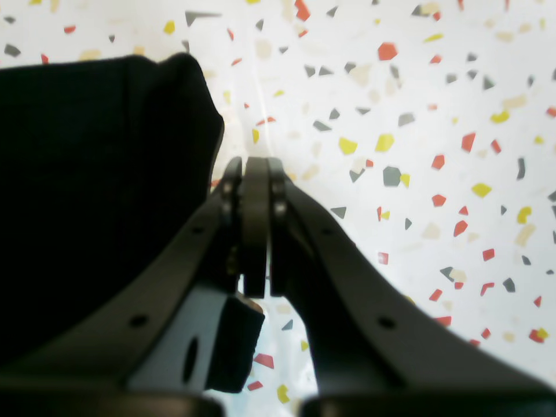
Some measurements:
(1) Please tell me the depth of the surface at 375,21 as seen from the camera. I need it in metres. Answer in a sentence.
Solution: From where the picture was taken, the surface at 375,21 is about 0.213 metres away.
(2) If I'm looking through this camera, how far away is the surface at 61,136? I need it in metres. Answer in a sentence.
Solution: Relative to the camera, the surface at 61,136 sits at a depth of 0.186 metres.
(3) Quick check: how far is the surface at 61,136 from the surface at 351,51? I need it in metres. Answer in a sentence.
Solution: The surface at 61,136 and the surface at 351,51 are 0.192 metres apart.
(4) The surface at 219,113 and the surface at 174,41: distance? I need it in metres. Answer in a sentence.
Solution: The straight-line distance between the surface at 219,113 and the surface at 174,41 is 0.055 metres.
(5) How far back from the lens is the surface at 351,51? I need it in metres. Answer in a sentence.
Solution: From the lens, the surface at 351,51 is about 0.212 metres away.
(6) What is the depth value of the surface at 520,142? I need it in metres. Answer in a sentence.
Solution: From the lens, the surface at 520,142 is about 0.223 metres away.
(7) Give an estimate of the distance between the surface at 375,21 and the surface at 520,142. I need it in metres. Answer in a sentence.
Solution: distance from the surface at 375,21 to the surface at 520,142 is roughly 0.128 metres
